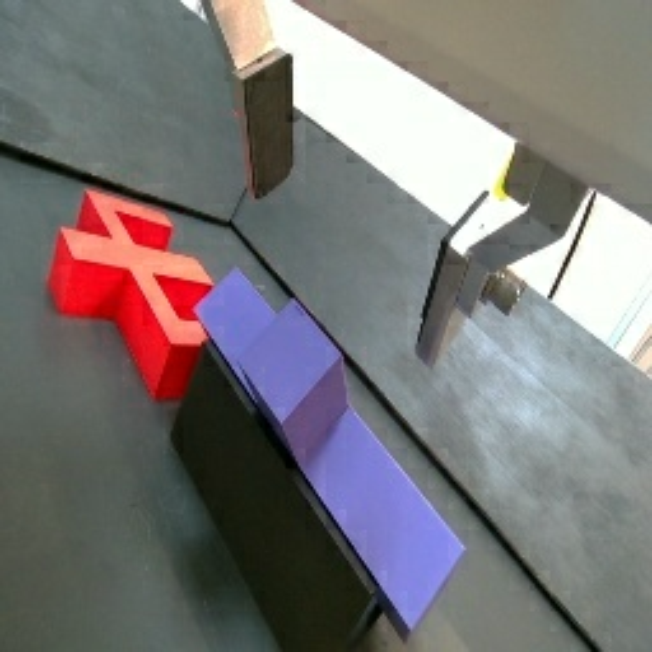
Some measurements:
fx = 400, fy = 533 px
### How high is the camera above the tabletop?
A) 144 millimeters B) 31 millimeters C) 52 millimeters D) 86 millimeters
A)

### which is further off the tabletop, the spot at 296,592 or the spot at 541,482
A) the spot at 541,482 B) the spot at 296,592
A)

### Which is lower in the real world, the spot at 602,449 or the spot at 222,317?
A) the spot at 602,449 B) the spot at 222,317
B)

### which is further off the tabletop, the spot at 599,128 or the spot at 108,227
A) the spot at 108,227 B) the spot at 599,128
B)

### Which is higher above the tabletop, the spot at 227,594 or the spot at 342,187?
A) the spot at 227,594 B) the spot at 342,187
B)

